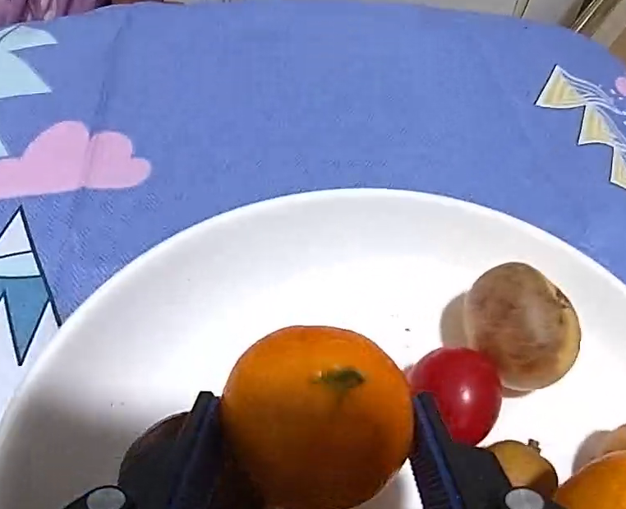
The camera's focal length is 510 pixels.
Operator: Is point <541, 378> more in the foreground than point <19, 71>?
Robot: Yes.
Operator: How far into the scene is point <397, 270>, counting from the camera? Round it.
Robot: 19 centimeters.
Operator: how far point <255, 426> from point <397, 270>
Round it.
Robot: 10 centimeters.
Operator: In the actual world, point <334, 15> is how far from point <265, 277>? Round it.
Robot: 25 centimeters.
